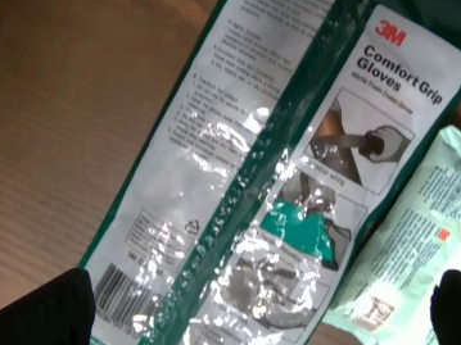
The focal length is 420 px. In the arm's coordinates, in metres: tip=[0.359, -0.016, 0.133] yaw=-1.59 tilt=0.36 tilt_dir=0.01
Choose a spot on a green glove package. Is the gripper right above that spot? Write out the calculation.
Green glove package: at (352, 33)
Spot straight below the gripper: (260, 185)
Offset right in the image ≈ 0.045 m
Offset up in the image ≈ 0.079 m
Image right, in the arm's axes = (cos(yaw), sin(yaw)) = (cos(-1.59), sin(-1.59)) = (-0.019, -1.000)
Image up, in the arm's axes = (-sin(yaw), cos(yaw)) = (1.000, -0.019)
Move = offset right * image right + offset up * image up = 0.045 * (-0.019, -1.000) + 0.079 * (1.000, -0.019) = (0.078, -0.047) m
Goal = tip + move = (0.359, -0.016) + (0.078, -0.047) = (0.437, -0.063) m
Length of the move = sqrt(0.078^2 + (-0.047)^2) = 0.091 m
Lined up (within 0.02 m)? 0.091 >= 0.02, so no
